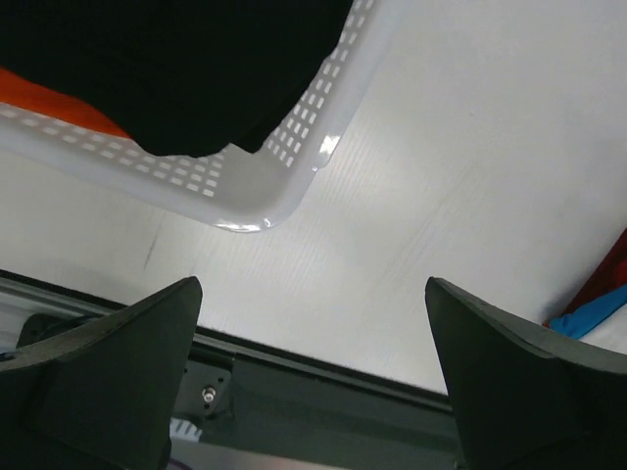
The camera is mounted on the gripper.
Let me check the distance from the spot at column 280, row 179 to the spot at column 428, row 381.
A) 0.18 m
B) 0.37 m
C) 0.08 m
B)

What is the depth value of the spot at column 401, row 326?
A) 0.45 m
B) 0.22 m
A)

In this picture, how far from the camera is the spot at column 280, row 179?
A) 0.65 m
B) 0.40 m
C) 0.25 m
C)

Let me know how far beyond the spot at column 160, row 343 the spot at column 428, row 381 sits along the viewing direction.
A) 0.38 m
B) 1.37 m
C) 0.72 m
A)

